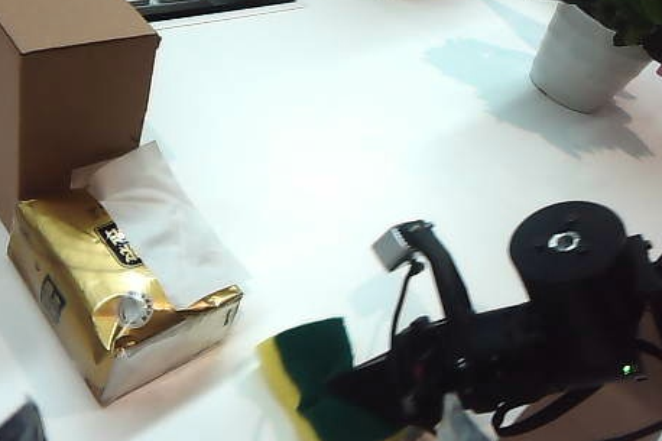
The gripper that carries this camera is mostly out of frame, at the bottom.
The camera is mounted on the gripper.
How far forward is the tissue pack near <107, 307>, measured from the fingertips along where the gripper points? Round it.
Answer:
Counting only the direction the gripper points, the tissue pack near <107, 307> is ahead of the jaw tips by 24 cm.
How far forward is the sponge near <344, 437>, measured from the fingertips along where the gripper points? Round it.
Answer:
Counting only the direction the gripper points, the sponge near <344, 437> is ahead of the jaw tips by 23 cm.
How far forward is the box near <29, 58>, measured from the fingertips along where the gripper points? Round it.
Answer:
Counting only the direction the gripper points, the box near <29, 58> is ahead of the jaw tips by 29 cm.
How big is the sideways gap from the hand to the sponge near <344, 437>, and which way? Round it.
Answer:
Seen from the wrist camera, the sponge near <344, 437> is offset from the fingertips by 3 cm right.
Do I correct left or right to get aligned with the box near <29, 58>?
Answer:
Relative to the gripper, the box near <29, 58> is on the left.
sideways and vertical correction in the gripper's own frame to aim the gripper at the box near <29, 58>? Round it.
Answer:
The in-plane displacement from the gripper axis to the box near <29, 58> amounts to 15 cm left and 5 cm down.
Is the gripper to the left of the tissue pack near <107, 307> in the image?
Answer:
Nope.
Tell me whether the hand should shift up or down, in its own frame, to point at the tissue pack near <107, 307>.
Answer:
In the gripper frame, the vertical direction toward the tissue pack near <107, 307> is down.
